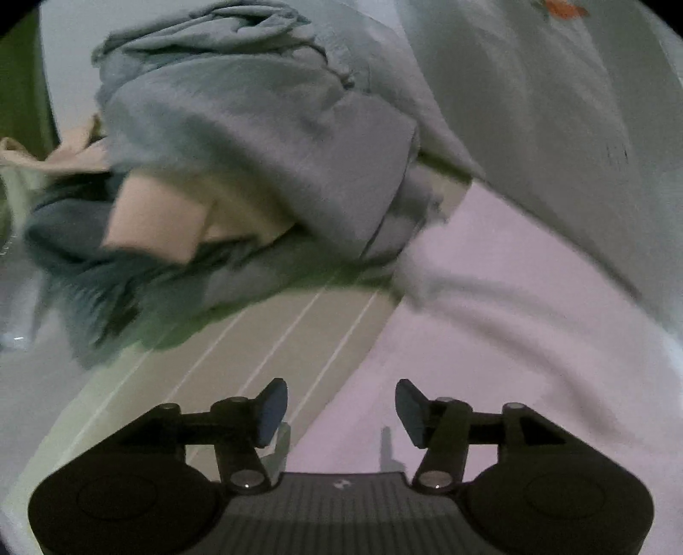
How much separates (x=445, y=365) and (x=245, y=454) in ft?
0.728

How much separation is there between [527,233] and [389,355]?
0.808ft

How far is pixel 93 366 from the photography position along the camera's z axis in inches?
7.26

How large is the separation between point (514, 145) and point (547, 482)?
1.241 feet

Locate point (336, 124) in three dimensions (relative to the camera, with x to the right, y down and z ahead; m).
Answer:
(-0.008, -0.137, 0.216)

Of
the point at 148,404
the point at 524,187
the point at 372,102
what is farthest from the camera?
the point at 524,187

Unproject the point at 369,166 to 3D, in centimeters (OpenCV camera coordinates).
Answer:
(1.9, -10.9, 23.6)

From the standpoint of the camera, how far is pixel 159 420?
0.260 feet

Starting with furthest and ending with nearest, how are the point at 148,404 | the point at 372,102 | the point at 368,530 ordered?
the point at 372,102 > the point at 148,404 > the point at 368,530

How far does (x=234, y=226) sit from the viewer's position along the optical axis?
0.200 meters

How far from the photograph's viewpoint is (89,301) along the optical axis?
17.2cm

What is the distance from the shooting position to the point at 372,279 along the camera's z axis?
27.4 centimetres

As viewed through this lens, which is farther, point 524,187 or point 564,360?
point 524,187

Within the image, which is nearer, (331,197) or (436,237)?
(331,197)

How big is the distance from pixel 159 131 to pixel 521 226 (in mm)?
390

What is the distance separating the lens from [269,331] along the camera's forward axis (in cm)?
23.6

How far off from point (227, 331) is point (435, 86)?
0.364m

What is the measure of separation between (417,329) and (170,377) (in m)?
0.205

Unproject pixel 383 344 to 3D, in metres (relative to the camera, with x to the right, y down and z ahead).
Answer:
(0.031, 0.033, 0.259)

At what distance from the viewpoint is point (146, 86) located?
0.138m

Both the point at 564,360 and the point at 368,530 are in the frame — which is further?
the point at 564,360

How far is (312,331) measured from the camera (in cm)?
24.6

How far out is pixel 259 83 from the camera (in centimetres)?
16.9
